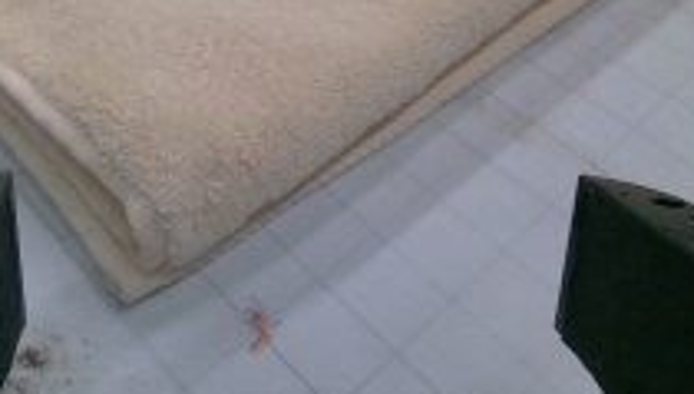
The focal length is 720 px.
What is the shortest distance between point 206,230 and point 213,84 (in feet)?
0.111

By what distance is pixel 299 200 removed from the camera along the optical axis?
0.181m

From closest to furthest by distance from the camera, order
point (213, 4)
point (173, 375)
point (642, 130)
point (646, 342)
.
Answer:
point (646, 342), point (173, 375), point (213, 4), point (642, 130)

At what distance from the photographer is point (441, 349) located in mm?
163

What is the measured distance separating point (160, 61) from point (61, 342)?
6.7 centimetres

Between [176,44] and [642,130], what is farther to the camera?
[642,130]

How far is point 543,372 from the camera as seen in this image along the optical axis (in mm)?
164

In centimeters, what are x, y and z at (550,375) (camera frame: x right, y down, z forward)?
(4.2, 3.8, 16.4)

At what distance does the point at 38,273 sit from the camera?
6.17 inches

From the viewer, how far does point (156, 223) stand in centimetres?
14.4

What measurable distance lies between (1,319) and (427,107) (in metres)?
0.137

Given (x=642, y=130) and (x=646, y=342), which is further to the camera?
(x=642, y=130)

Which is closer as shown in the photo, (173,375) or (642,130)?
(173,375)

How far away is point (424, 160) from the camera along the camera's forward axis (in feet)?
0.641

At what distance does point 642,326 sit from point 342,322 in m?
0.079

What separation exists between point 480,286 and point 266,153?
0.060 metres

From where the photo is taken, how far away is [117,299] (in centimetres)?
15.7

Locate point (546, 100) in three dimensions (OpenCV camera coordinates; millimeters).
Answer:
(55, -27, 216)

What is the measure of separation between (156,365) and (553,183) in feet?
0.366

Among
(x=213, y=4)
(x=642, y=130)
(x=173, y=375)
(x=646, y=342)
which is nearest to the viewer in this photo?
(x=646, y=342)

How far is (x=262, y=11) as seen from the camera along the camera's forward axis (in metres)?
0.179

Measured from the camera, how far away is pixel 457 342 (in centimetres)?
16.5

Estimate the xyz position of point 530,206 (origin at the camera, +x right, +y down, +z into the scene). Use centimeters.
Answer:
(4.5, 0.2, 19.1)
